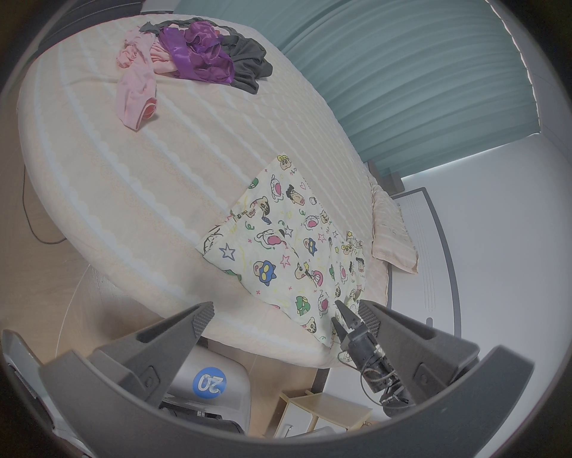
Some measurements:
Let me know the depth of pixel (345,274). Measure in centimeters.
48.7 centimeters.
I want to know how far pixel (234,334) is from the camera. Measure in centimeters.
22.0 centimeters.
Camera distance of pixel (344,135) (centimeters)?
103.2 centimeters.
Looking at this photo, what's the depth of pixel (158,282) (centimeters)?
16.1 centimeters.
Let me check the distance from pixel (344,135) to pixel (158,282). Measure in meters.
1.327 meters.
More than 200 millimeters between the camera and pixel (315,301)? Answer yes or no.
Yes.
